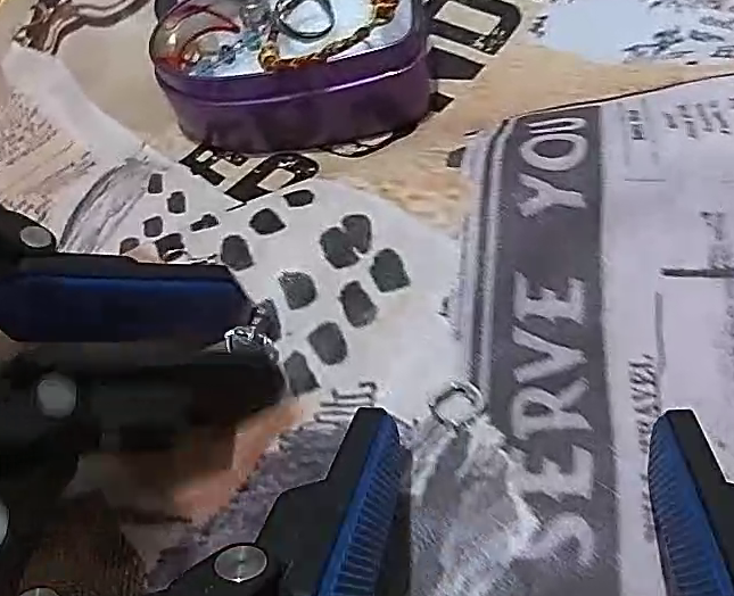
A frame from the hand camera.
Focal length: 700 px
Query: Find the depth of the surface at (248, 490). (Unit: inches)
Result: Depth: 5.2 in.
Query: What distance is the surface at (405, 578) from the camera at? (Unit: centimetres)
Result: 11.8 cm or so.
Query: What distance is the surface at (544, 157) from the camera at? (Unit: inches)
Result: Roughly 6.4 in.
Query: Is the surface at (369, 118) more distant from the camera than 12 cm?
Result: Yes.
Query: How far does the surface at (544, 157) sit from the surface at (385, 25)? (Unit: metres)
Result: Just about 0.083 m.
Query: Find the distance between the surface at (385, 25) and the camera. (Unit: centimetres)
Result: It's roughly 21.3 cm from the lens.
